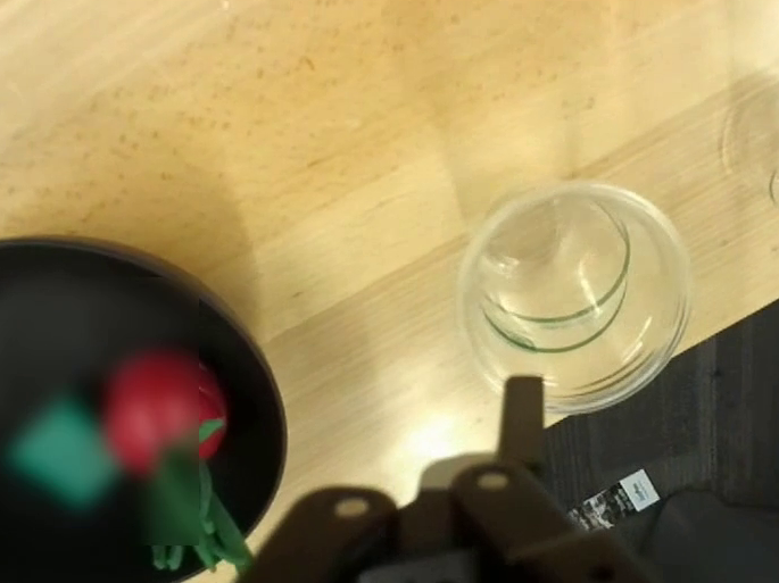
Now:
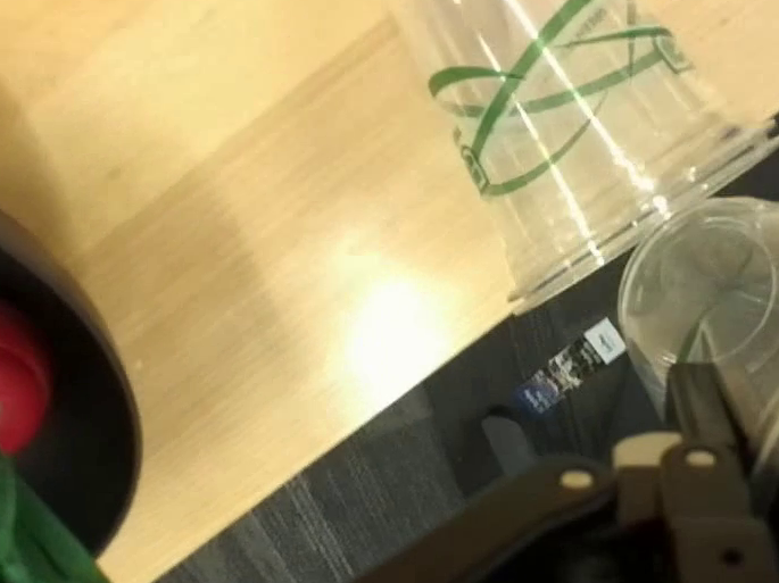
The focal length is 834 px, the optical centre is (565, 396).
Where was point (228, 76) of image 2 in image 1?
[383, 242]
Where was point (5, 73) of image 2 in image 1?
[248, 225]
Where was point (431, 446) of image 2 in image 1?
hidden
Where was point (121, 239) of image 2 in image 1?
[290, 337]
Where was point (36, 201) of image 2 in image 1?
[244, 306]
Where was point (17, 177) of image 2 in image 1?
[237, 289]
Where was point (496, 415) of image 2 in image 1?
hidden
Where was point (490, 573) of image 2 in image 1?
on the gripper
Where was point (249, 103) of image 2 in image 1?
[393, 260]
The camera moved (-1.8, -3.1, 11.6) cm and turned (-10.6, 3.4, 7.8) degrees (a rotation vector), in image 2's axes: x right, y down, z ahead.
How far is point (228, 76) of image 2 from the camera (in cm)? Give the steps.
Same point in image 1: (383, 242)
Lens distortion: small
Corrected for the turn = (383, 242) rotated by (10.6, -3.4, -7.8) degrees = (288, 104)
Disparity in x = 288 − 228 = 60 px
Pixels from centre = 288 − 565 = -277 px
Depth = (focal length × move right − pixels from centre × move ahead) / disparity = (834 × (-1.8) − (-277) × 11.6) / 60 = (-1501.2 − (-3213.2)) / 60 = 1712 / 60 = 28.5 cm
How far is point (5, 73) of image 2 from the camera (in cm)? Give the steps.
Same point in image 1: (248, 225)
Lens distortion: small
Corrected for the turn = (248, 225) rotated by (10.6, -3.4, -7.8) degrees = (138, 103)
Disparity in x = 138 − 5 = 133 px
Pixels from centre = 138 − 565 = -427 px
Depth = (focal length × move right − pixels from centre × move ahead) / disparity = (834 × (-1.8) − (-427) × 11.6) / 133 = (-1501.2 − (-4953.2)) / 133 = 3452 / 133 = 26.0 cm
